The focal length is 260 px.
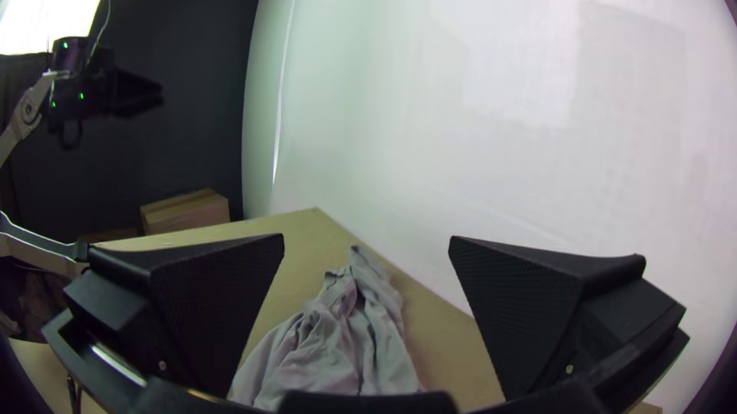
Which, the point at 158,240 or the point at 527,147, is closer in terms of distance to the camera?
the point at 527,147

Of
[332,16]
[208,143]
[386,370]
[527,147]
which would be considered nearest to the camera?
[386,370]

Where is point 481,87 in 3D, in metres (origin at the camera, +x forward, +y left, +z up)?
(0.451, -0.219, 0.168)

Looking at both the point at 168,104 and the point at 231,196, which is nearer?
the point at 168,104

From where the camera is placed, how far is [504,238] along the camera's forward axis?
1.450 ft

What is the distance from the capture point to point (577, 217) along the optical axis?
1.104ft

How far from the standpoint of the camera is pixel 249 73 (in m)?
1.395

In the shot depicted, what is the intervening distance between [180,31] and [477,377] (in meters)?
1.847

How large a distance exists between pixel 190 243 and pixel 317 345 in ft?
1.396

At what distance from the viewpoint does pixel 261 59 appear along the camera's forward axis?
1247 mm

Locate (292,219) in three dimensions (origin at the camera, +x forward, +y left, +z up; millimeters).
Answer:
(777, 229, -137)

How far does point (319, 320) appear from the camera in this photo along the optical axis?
1.242 ft

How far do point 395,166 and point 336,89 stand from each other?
32.2cm

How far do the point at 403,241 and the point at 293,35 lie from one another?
2.956 ft

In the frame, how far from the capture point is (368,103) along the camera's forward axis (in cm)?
67.7

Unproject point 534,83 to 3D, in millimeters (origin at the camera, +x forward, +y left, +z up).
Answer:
(374, -293, 161)

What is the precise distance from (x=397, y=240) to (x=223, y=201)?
1129mm

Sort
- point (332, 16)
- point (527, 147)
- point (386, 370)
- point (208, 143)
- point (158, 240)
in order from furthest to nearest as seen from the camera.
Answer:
point (208, 143)
point (332, 16)
point (158, 240)
point (527, 147)
point (386, 370)

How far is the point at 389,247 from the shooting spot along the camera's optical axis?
664 mm

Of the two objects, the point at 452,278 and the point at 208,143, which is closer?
the point at 452,278

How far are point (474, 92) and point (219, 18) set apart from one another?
151.9 cm

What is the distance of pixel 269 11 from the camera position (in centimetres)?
117.2

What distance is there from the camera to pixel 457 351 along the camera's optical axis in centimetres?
37.9
